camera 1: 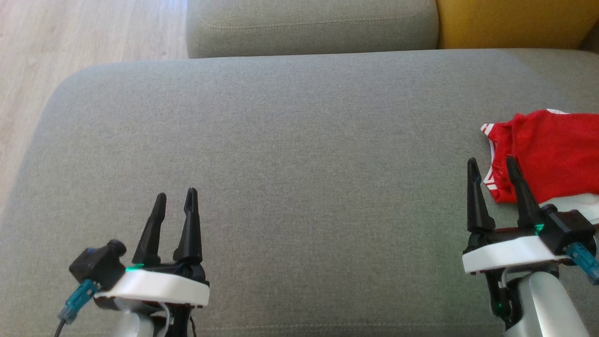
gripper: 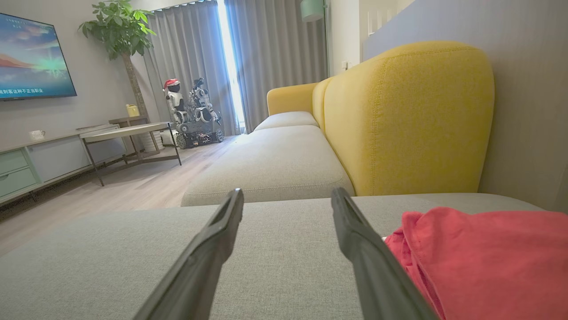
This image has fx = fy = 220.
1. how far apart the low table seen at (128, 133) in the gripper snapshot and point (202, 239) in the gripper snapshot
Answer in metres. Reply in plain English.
They're about 2.37 m apart.
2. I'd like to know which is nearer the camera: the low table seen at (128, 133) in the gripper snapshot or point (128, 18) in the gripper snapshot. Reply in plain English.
Closer: the low table seen at (128, 133) in the gripper snapshot
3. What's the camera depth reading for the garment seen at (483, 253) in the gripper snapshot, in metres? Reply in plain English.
0.19 m.
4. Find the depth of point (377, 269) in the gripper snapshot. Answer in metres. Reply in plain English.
0.07 m from the camera.
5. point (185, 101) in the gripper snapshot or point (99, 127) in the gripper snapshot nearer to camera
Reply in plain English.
It's point (99, 127) in the gripper snapshot.
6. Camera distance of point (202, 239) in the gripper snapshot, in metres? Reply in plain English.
0.08 m, roughly.
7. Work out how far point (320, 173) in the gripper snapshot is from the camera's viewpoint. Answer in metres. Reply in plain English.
0.69 m.
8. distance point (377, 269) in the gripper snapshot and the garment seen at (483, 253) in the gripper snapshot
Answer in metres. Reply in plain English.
roughly 0.20 m
